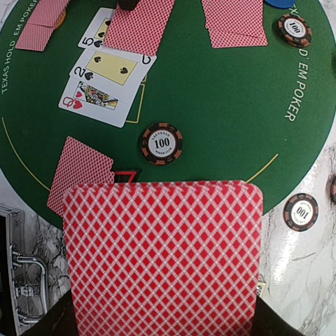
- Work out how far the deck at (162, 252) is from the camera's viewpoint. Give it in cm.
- 7 centimeters.
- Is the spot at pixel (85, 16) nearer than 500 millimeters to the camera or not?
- Yes.
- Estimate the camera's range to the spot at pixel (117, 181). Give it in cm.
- 23 centimeters.
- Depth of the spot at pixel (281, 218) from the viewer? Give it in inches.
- 9 inches.
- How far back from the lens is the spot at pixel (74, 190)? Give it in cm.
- 7 centimeters.
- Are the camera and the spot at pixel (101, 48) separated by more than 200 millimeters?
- Yes.
